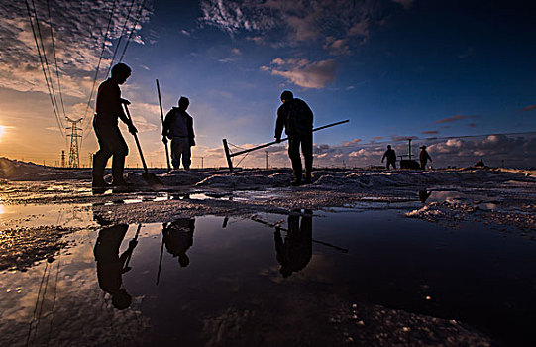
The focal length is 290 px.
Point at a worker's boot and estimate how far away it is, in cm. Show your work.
Position in the image: (99, 174)
Endpoints: (97, 152), (99, 193)
Size in the image = √((99 - 97)² + (193 - 152)²) = 41 px
Real size ≈ 45.2 cm
Distance = focal length × real size / size in the image = 290 × 45.2 / 41 = 319.7 cm
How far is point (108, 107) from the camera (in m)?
2.966
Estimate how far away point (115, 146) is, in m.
3.028
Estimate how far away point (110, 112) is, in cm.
298.0
